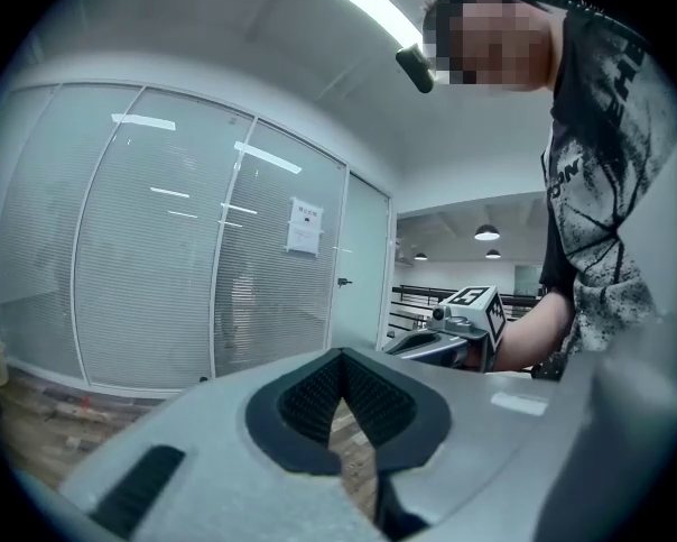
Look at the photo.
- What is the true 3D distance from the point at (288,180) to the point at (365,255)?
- 123 centimetres
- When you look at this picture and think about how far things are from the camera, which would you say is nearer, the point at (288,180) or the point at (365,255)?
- The point at (288,180)
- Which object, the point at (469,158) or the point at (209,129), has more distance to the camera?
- The point at (469,158)
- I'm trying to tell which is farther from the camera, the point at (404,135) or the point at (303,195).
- The point at (404,135)
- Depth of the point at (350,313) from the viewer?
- 195 centimetres
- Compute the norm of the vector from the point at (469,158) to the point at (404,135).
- 123 centimetres
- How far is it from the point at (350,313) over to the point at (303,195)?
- 137 centimetres
